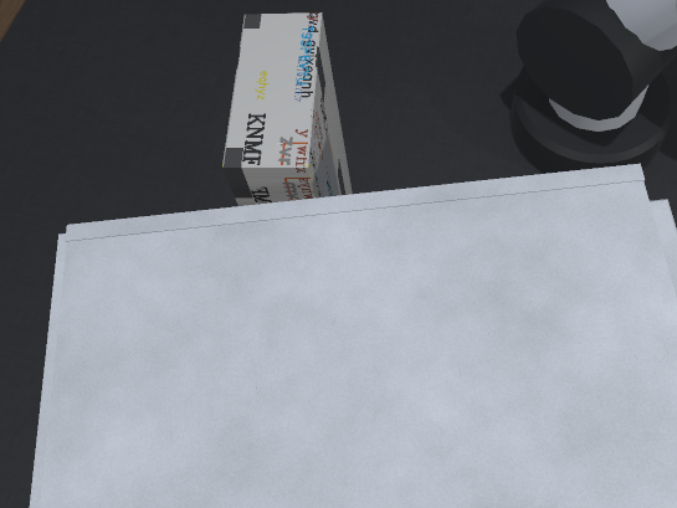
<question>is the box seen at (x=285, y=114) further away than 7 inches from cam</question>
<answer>yes</answer>
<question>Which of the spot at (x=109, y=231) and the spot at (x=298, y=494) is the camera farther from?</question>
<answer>the spot at (x=109, y=231)</answer>
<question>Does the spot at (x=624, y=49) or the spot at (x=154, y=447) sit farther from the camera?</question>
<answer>the spot at (x=624, y=49)</answer>
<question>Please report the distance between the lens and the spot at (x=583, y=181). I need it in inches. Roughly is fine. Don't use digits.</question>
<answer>thirteen inches</answer>
